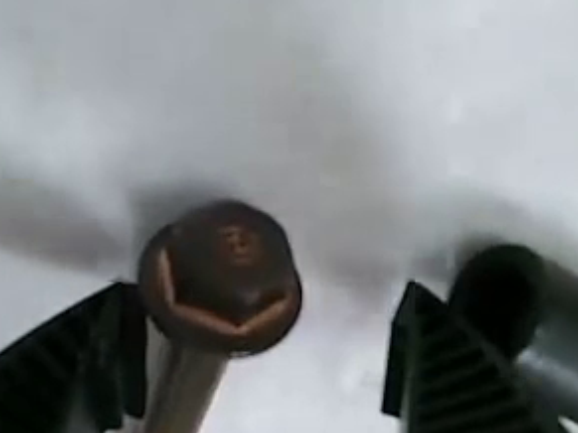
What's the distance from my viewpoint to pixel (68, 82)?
111 millimetres.
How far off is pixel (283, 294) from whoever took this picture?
123 millimetres.
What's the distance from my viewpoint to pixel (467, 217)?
133 millimetres.
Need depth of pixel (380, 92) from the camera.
116 millimetres.
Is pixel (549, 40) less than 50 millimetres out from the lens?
No.
